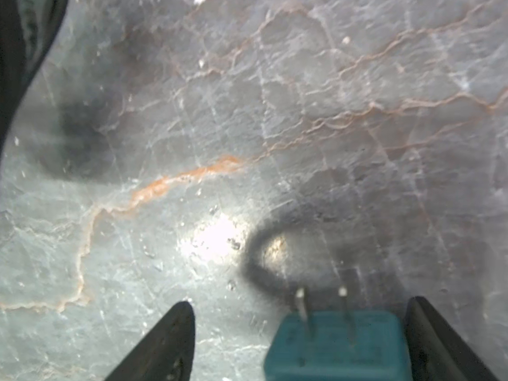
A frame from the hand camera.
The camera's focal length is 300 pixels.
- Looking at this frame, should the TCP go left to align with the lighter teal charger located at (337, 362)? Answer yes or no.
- no
